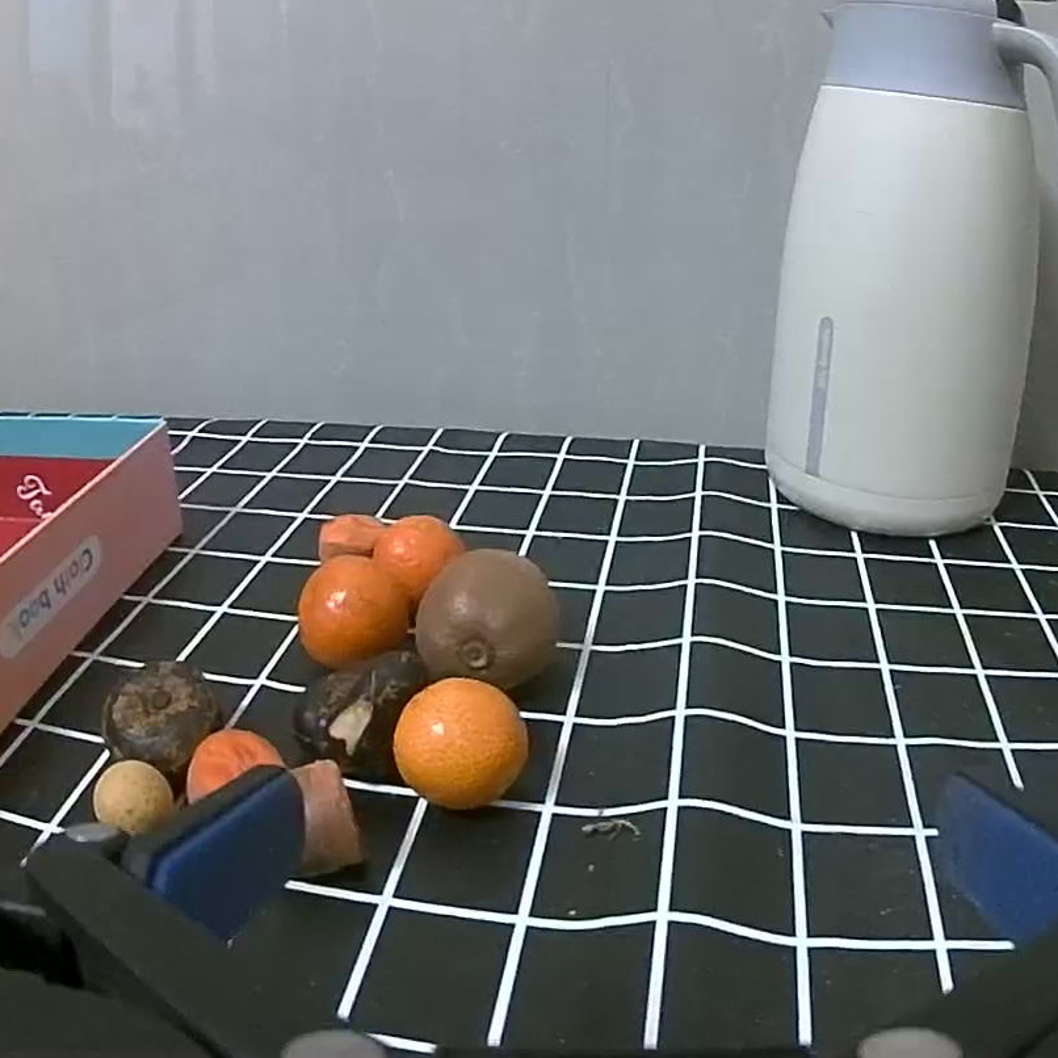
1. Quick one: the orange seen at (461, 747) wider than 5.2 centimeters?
no
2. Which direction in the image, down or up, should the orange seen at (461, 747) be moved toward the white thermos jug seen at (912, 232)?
up
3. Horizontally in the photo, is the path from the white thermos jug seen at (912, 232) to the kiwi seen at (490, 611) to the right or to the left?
left
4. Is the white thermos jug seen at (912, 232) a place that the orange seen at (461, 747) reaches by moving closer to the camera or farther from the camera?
farther
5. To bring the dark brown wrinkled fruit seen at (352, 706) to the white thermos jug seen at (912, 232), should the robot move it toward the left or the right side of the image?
right
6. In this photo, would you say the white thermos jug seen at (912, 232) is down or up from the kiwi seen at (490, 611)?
up
